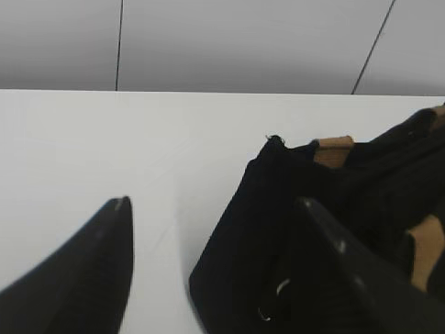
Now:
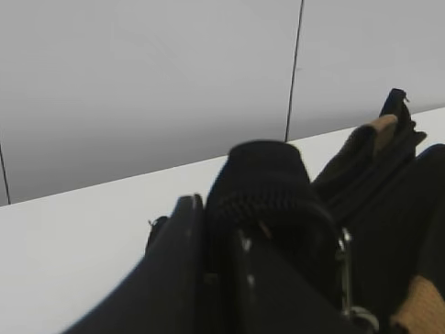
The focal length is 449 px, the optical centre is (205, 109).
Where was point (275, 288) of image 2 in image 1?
on the gripper
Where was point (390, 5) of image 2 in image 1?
out of view
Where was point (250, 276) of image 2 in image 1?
on the gripper
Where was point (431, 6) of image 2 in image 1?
out of view
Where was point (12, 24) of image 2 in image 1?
out of view
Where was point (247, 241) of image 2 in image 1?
on the gripper
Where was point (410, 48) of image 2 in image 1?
out of view
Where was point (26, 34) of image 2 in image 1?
out of view
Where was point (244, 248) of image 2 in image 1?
on the gripper
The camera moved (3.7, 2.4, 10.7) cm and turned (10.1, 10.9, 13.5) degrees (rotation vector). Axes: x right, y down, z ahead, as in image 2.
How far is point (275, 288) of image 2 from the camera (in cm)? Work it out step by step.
In image 1: it moves with the camera, so can't triangulate
Estimated depth ≈ 7.5 cm
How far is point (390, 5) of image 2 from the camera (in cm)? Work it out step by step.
In image 1: out of view, so can't triangulate
Estimated depth ≈ 67.0 cm
